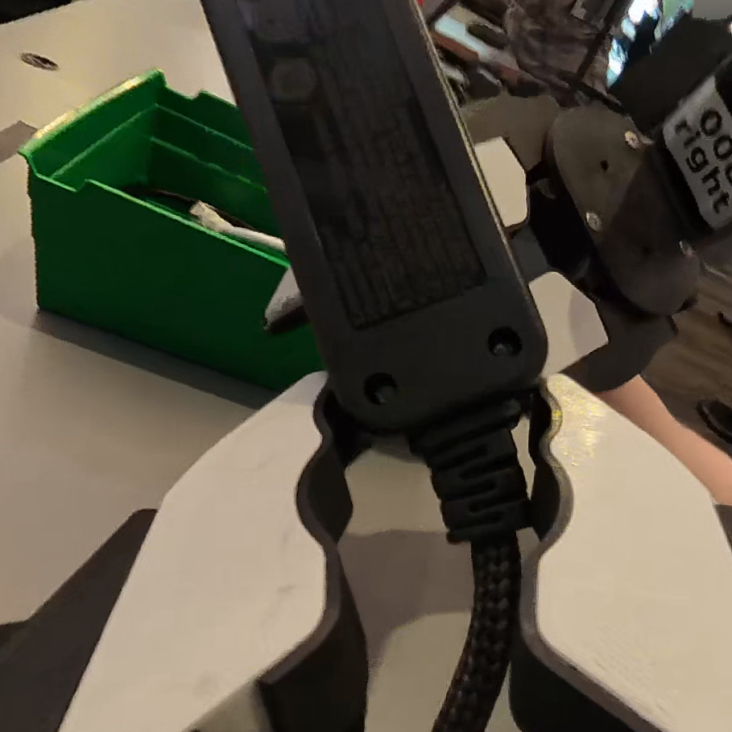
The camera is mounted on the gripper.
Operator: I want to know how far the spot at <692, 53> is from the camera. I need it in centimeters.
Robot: 207.4 cm
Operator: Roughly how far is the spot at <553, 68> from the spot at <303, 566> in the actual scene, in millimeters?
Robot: 2089 mm
